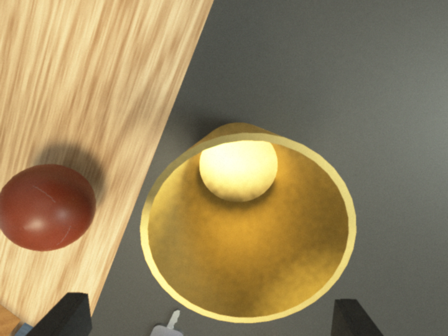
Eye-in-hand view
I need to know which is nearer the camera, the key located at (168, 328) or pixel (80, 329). pixel (80, 329)
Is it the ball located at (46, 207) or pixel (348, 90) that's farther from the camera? pixel (348, 90)
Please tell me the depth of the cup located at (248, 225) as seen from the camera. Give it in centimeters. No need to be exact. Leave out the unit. 20
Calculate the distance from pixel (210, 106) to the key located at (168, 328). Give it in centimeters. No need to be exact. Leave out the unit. 20
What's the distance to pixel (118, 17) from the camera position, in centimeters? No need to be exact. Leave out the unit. 19
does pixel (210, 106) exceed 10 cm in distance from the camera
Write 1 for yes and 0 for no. 1
